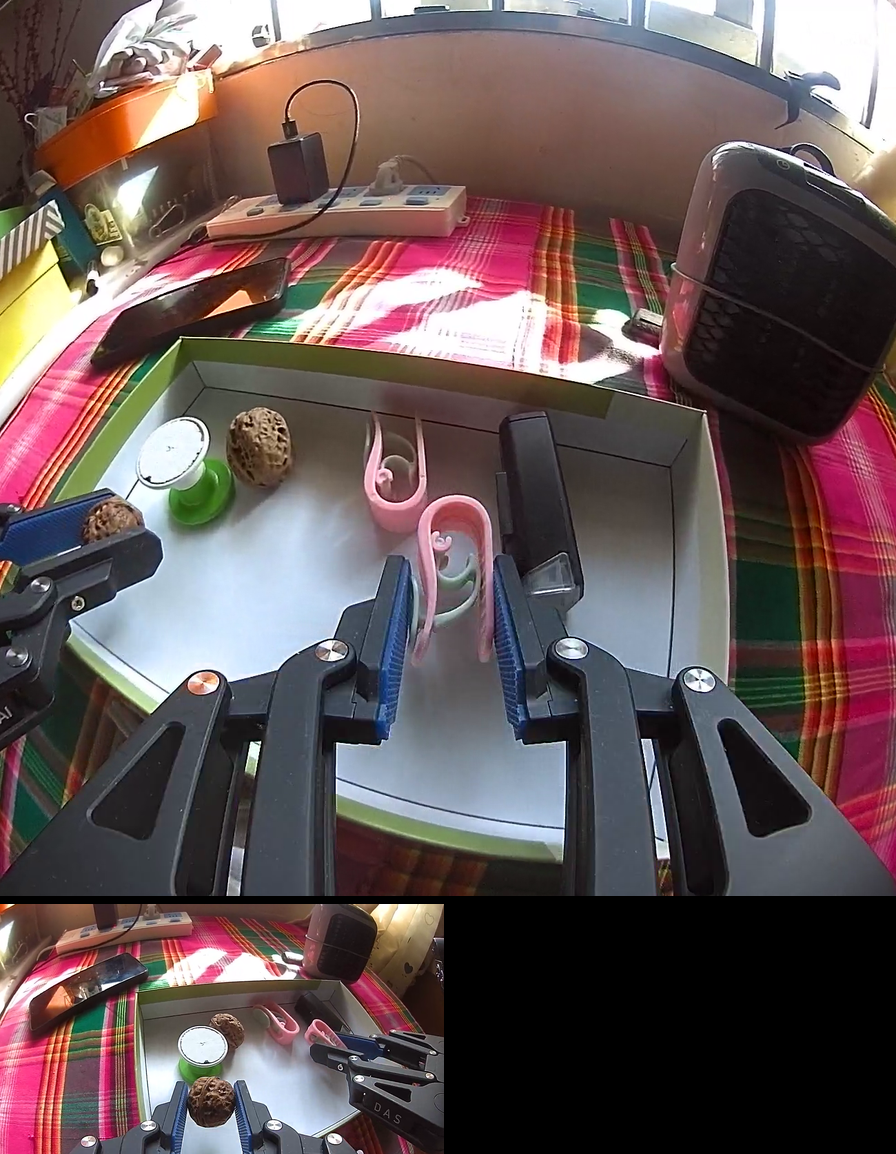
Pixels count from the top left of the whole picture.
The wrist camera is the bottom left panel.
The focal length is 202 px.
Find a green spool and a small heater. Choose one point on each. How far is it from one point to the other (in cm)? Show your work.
Green spool: at (203, 1052), depth ≈ 13.3 cm
Small heater: at (339, 940), depth ≈ 21.7 cm
Offset in the image plane ≈ 23.5 cm
Depth offset = 21.7 − 13.3 = 8.4 cm
Straight-line distance = √(offset in the image plane² + depth offset²) = √(23.5² + 8.4²) = 25.0 cm
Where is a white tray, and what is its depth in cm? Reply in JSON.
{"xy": [275, 1081], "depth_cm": 15.9}
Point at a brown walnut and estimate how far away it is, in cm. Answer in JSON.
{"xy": [211, 1102], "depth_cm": 10.3}
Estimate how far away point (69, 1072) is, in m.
0.146
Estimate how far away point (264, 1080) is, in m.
0.160
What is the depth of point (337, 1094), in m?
0.154
